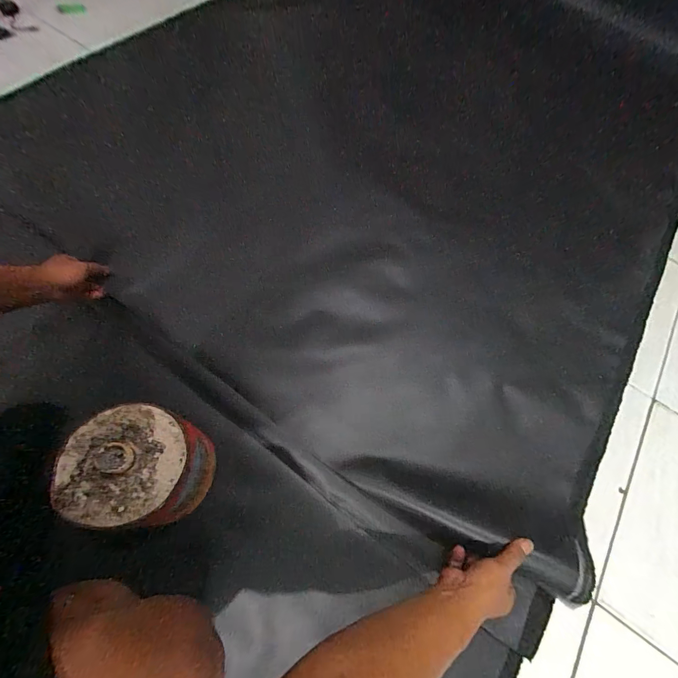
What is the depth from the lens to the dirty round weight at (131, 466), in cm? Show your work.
Opposite edges: (52, 469), (215, 469)
Real size across the line of sight ≈ 21.5 cm
Size in pixels = 215 - 52 = 163 px
Focal length ≈ 320 px
Depth = focal length * real size / size in pixels = 320 * 21.5 / 163 = 42.2 cm
